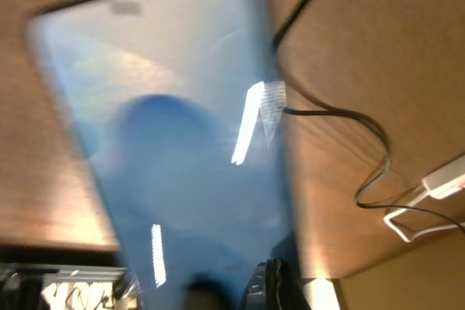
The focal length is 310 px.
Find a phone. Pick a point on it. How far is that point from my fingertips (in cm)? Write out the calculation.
Where the fingertips would meet: pixel (272, 279), depth ≈ 9.5 cm
Phone: pixel (156, 66), depth ≈ 20.2 cm
Ahead = object depth - fingertip depth = 20.2 - 9.5 = 10.7 cm
Right of the fingertips ≈ -7.8 cm
Down from the fingertips ≈ -10.3 cm
Straight-line distance = √(ahead² + right² + down²) = √(10.7² + (-7.8)² + (-10.3)²) = 16.8 cm
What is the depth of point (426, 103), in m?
0.309
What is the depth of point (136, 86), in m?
0.210
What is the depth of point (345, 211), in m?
0.485
